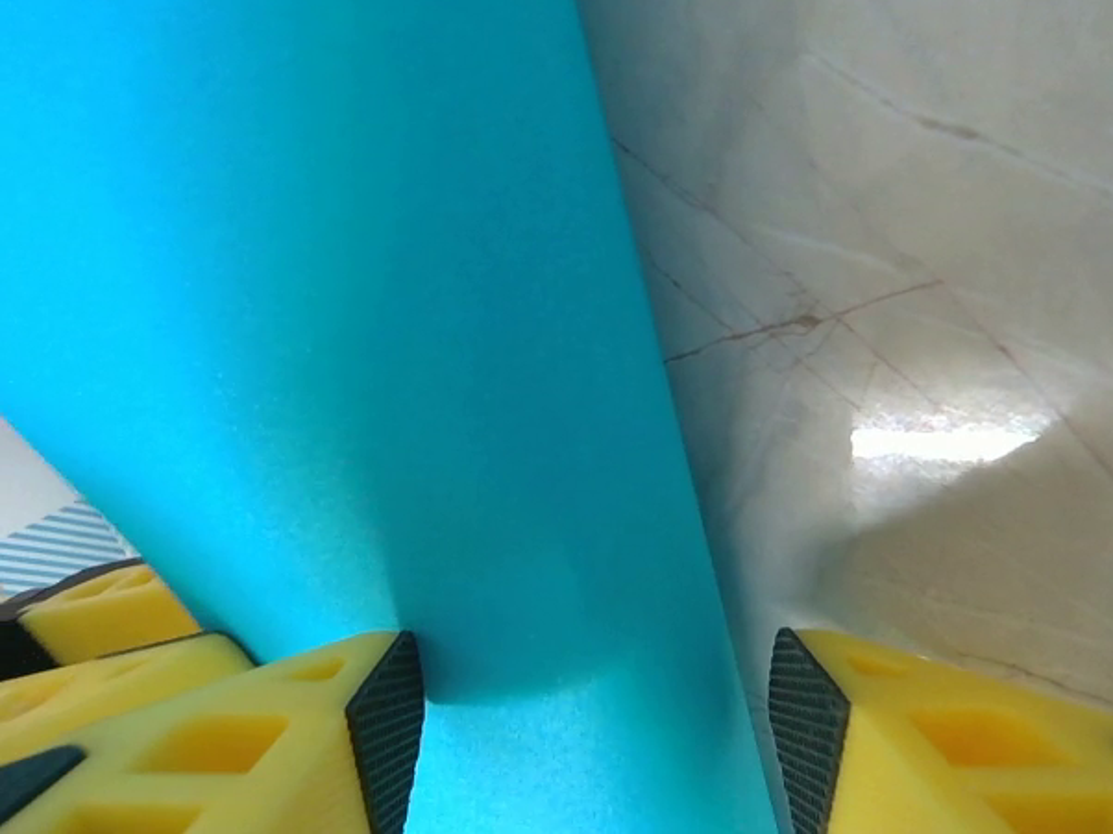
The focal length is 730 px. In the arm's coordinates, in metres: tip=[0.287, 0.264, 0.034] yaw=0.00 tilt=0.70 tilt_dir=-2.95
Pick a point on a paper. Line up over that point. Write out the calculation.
Paper: pixel (333, 317)
Going straight down, the gripper lands at: (594, 666)
Offset right in the image ≈ -0.023 m
Offset up in the image ≈ 0.048 m
Image right, in the arm's axes = (cos(yaw), sin(yaw)) = (cos(0.00), sin(0.00)) = (1.000, 0.000)
Image up, in the arm's axes = (-sin(yaw), cos(yaw)) = (0.000, 1.000)
Move = offset right * image right + offset up * image up = -0.023 * (1.000, 0.000) + 0.048 * (0.000, 1.000) = (-0.023, 0.048) m
Goal = tip + move = (0.287, 0.264) + (-0.023, 0.048) = (0.264, 0.312) m
Length of the move = sqrt((-0.023)^2 + 0.048^2) = 0.053 m
Lined up before the move (within 0.02 m)? 0.053 >= 0.02, so no
